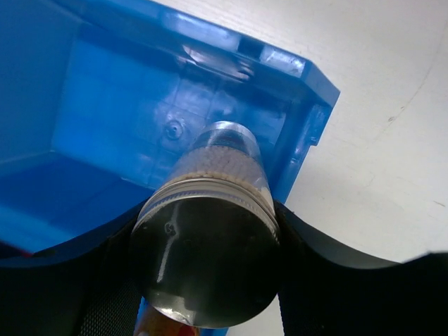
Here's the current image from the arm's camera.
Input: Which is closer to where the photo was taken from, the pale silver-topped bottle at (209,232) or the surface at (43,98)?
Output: Going with the pale silver-topped bottle at (209,232).
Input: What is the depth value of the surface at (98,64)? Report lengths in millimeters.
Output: Roughly 259 millimeters from the viewpoint.
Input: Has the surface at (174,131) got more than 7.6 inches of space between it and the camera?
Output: Yes.
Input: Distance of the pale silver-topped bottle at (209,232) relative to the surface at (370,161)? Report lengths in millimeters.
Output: It comes to 227 millimeters.
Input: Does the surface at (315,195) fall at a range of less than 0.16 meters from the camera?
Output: No.
